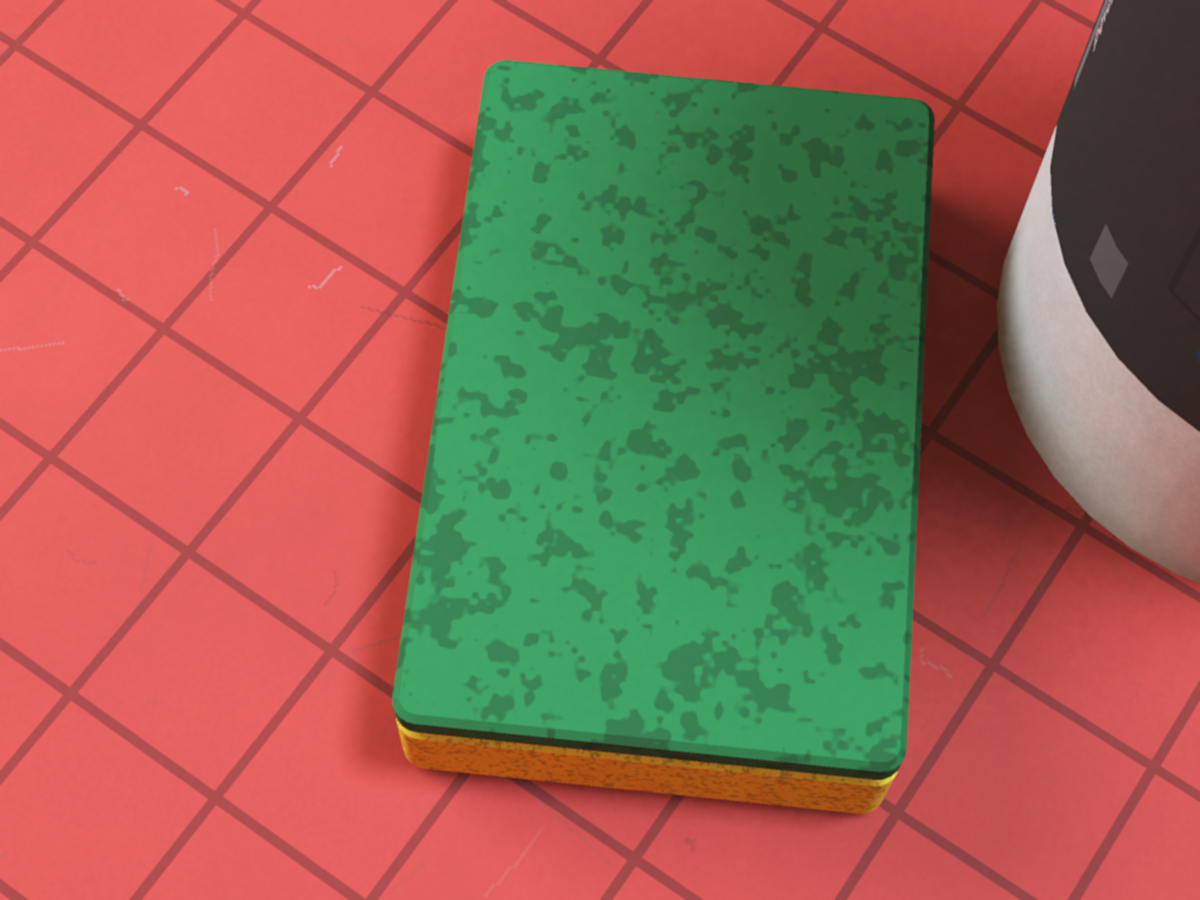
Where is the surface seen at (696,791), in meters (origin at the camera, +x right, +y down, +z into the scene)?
(0.013, 0.047, 0.295)

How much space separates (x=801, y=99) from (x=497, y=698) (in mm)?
103

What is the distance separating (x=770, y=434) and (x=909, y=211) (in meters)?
0.042

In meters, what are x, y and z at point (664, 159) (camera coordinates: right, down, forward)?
(0.009, -0.043, 0.314)

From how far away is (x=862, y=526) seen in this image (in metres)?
0.290

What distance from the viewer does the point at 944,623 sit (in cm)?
31.1

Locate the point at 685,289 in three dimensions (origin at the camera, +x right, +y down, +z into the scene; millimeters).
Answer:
(12, -23, 305)

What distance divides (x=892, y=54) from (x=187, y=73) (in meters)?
0.115

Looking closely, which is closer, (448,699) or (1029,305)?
(448,699)

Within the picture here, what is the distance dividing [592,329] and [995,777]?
8.5 cm

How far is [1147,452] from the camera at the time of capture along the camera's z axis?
29.3 centimetres

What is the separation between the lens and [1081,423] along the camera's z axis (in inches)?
11.95

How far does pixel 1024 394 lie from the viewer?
1.048ft

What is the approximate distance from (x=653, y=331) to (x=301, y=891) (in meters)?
0.092

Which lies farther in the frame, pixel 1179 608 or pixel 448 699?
pixel 1179 608

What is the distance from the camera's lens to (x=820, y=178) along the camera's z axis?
0.313m

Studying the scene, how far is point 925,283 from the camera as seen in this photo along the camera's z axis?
0.307 metres

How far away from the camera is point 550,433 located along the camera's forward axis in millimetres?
295

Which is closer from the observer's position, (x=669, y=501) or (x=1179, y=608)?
(x=669, y=501)

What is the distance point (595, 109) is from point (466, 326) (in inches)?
1.60

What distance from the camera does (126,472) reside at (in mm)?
318
